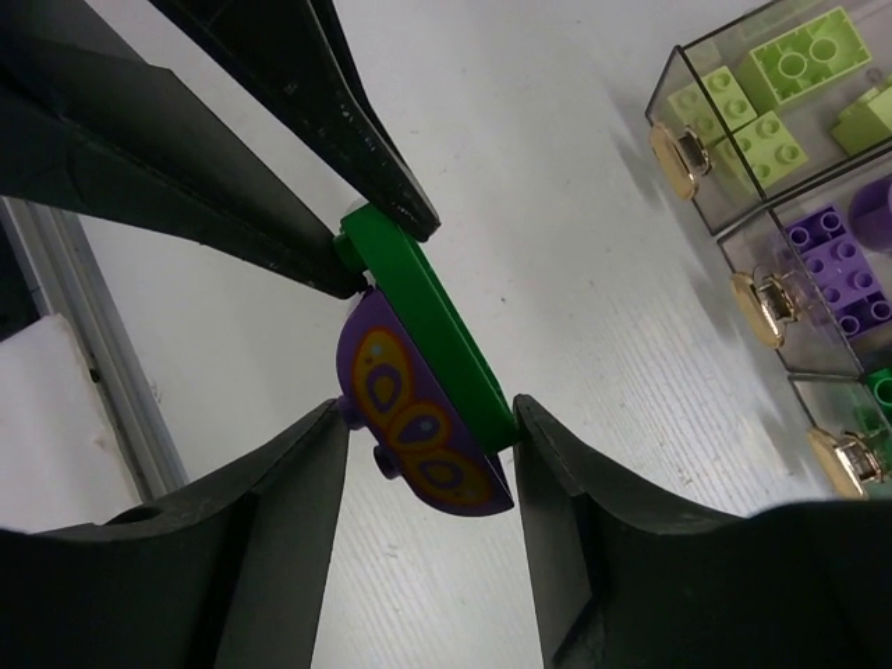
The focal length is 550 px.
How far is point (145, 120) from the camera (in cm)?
7.3
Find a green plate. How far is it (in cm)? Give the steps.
Location: (418, 300)
Endpoints: (351, 214), (518, 439)
Size in pixels = sqrt((518 - 351)^2 + (439 - 214)^2) = 280 px
Physical size ≈ 6.1 cm
Depth = focal length * physical size / size in pixels = 550 * 6.1 / 280 = 12.0 cm
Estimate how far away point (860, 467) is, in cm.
23.9
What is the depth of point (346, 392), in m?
0.12
